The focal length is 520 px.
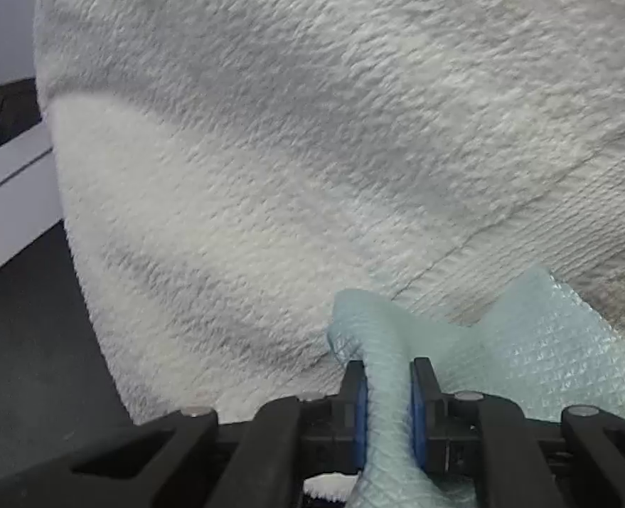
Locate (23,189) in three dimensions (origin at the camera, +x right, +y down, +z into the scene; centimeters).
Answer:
(-31.5, -6.7, 50.5)

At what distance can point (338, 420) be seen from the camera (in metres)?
0.10

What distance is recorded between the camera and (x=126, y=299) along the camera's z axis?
1.045ft

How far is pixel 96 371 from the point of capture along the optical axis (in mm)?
444

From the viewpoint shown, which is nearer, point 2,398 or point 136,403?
point 136,403

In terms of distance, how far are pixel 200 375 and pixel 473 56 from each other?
0.23 m

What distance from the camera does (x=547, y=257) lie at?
0.20 m

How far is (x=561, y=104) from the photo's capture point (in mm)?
174

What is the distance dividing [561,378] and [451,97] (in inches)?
4.57

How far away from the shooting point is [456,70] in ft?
0.61

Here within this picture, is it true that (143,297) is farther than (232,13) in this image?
Yes

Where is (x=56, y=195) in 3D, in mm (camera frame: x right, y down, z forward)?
(-278, -61, 519)

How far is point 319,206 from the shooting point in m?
0.26

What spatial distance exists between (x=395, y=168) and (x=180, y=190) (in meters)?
0.13

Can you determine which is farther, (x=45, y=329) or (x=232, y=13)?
(x=45, y=329)

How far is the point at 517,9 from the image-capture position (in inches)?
6.47

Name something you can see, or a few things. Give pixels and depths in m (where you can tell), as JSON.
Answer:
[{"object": "cloth", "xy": [541, 338]}, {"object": "white box", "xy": [1, 196], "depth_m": 0.491}, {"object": "large white terry towel", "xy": [427, 18], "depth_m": 0.180}]

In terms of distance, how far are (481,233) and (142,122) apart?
0.697 feet
